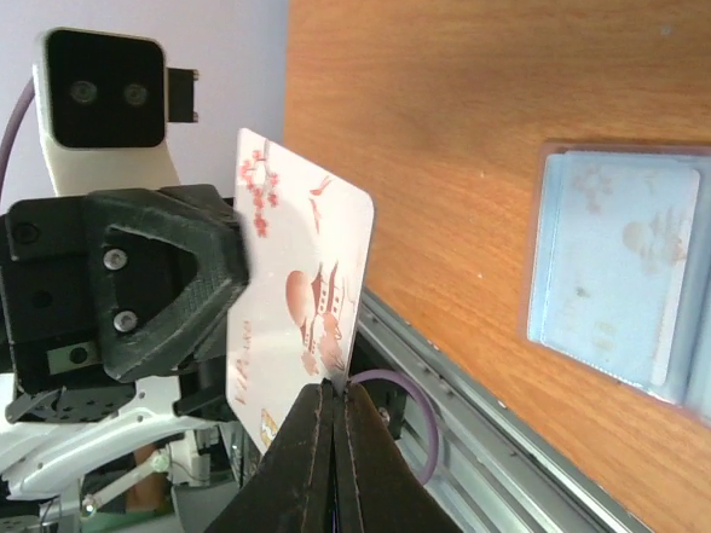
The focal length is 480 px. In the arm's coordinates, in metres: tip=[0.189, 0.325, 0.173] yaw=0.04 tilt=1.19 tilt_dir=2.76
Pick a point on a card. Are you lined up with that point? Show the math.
Card: pixel (304, 279)
Going straight down, the gripper lands: right of the image
Gap right in the image ≈ -0.007 m
Gap up in the image ≈ 0.025 m
Image right, in the arm's axes = (cos(yaw), sin(yaw)) = (cos(0.04), sin(0.04)) = (0.999, 0.040)
Image up, in the arm's axes = (-sin(yaw), cos(yaw)) = (-0.040, 0.999)
Move = gap right × image right + gap up × image up = -0.007 × (0.999, 0.040) + 0.025 × (-0.040, 0.999) = (-0.008, 0.025) m
Target = tip + move = (0.189, 0.325) + (-0.008, 0.025) = (0.181, 0.350) m
Distance to move = √((-0.008)² + 0.025²) = 0.026 m
Lined up (within 0.02 m)? 0.026 ≥ 0.02, so no
